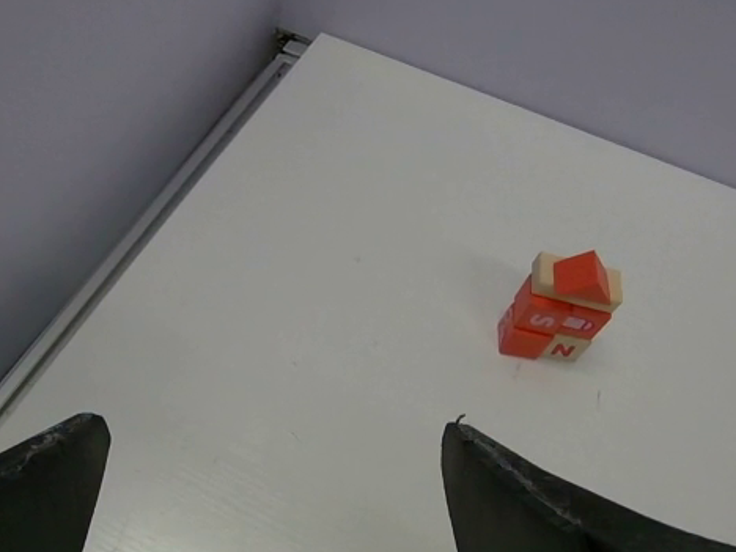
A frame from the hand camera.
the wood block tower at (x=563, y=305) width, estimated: 2.6 in
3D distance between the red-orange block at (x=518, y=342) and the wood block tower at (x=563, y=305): 1.8 in
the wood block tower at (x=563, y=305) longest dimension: 3.6 in
